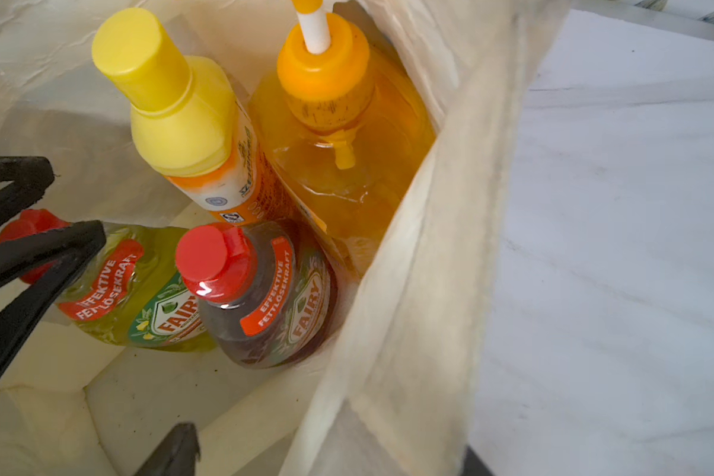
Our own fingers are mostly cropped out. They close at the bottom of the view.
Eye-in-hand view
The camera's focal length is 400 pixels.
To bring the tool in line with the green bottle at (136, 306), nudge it left.
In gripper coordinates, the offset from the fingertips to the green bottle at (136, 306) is 9.6 cm to the left, 4.8 cm down and 11.2 cm forward.
